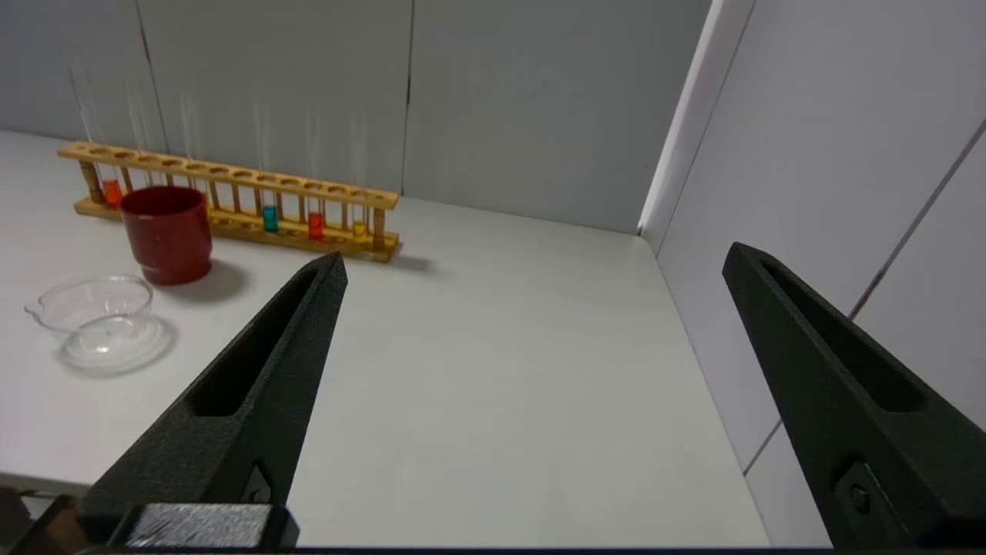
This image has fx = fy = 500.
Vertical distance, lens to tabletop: 353 mm.
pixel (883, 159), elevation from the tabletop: 281 mm.
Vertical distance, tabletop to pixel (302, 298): 288 mm.
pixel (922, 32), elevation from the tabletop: 360 mm.
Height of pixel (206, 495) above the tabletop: 288 mm.
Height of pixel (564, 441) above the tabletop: 0 mm.
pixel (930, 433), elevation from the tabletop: 305 mm.
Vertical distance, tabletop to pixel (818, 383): 299 mm.
